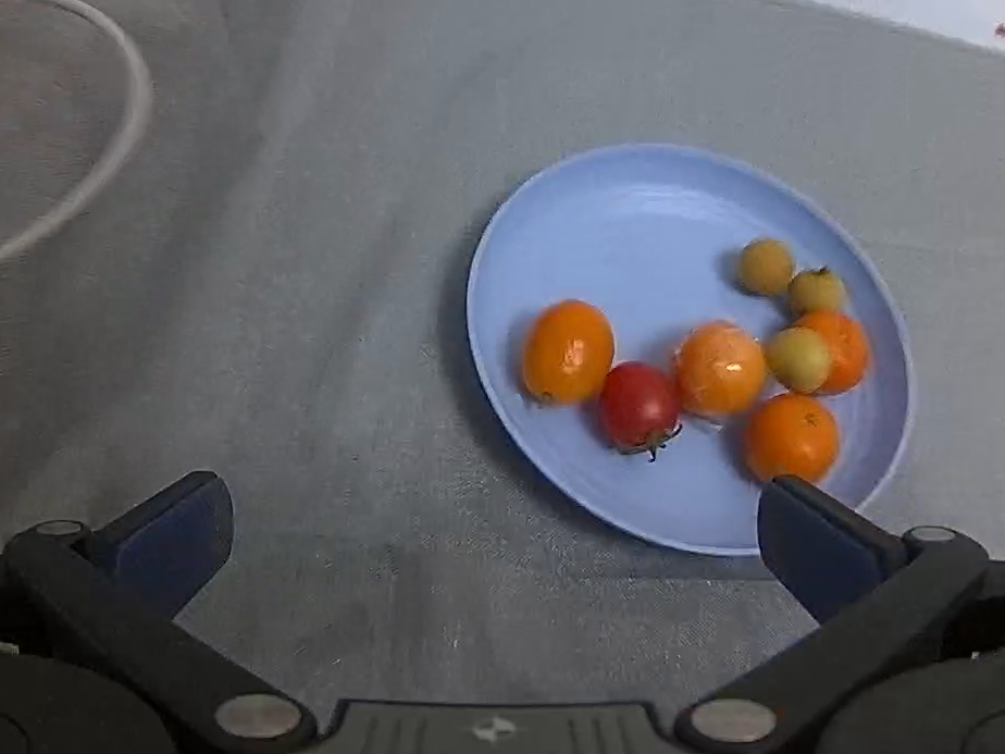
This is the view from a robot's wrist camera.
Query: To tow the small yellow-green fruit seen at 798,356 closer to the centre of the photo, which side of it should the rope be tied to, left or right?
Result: Left
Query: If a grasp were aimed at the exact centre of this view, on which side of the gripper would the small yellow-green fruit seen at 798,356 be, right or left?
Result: Right
